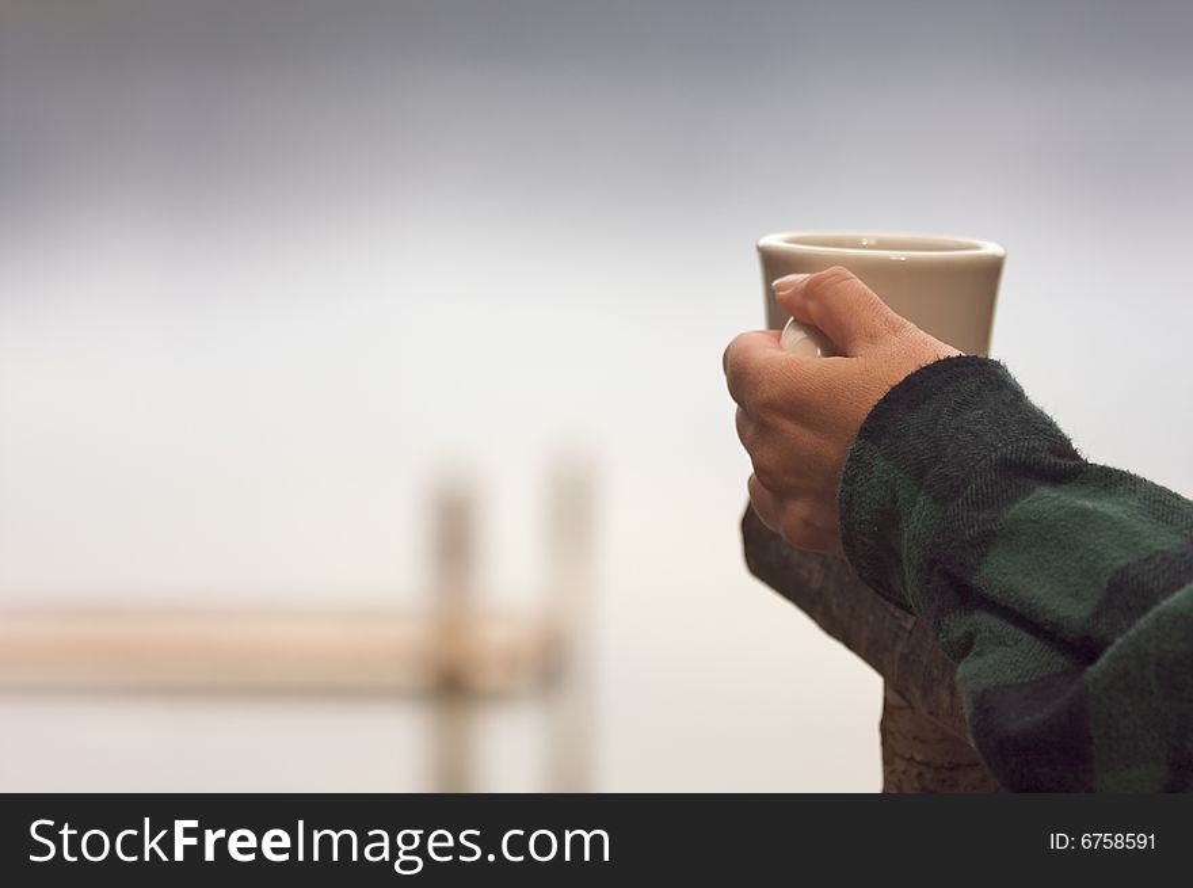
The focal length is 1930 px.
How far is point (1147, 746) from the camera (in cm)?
50.1
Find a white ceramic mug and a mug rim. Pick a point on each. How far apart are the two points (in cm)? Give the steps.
White ceramic mug: at (896, 278), depth ~ 64.6 cm
Mug rim: at (896, 250), depth ~ 69.0 cm
Gap in the image plane ~ 1.6 cm
Depth gap = 69.0 - 64.6 = 4.4 cm
Distance = sqrt(gap in the image plane**2 + depth gap**2) = sqrt(1.6**2 + 4.4**2) = 4.7 cm
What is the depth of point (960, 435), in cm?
54.1
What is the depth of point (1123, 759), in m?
0.503
